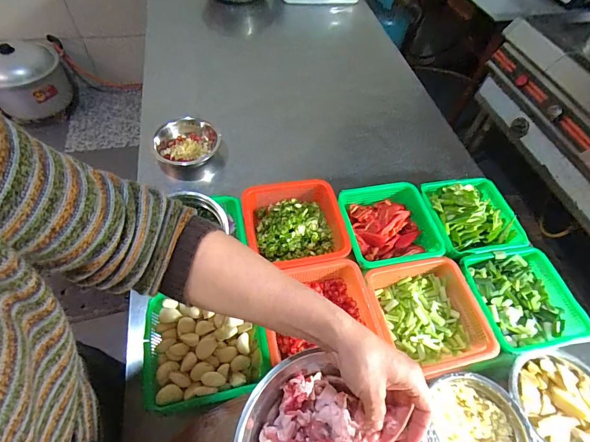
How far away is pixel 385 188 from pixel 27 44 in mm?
2015

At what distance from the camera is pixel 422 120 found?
93.7 centimetres

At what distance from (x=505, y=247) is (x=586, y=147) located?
3.110 ft

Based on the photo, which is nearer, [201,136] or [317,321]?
[317,321]

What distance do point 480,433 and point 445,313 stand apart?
0.17 metres

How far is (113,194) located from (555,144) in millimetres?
1589

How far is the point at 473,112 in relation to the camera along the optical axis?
1804mm

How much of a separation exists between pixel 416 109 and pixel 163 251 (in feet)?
2.87

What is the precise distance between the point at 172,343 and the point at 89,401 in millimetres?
115

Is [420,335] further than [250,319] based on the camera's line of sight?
Yes

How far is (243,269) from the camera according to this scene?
0.33 metres

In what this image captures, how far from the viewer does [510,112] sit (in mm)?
1488

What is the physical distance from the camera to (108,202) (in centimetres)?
27.7

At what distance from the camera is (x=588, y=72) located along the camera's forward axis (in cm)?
117.6

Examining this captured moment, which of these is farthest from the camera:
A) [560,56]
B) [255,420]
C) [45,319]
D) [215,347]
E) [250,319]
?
[560,56]

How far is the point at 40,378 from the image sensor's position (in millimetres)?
277

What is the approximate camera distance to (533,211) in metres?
1.70

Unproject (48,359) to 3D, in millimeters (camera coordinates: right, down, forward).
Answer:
(-210, 118, 280)

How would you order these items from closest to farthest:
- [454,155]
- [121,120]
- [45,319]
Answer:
[45,319] → [454,155] → [121,120]

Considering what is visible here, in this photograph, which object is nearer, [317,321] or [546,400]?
[317,321]

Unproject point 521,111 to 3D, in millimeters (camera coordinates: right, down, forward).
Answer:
(988, -480, 1437)

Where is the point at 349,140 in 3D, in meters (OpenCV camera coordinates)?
(0.138, -0.202, 0.831)

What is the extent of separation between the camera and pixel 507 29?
137.7 centimetres
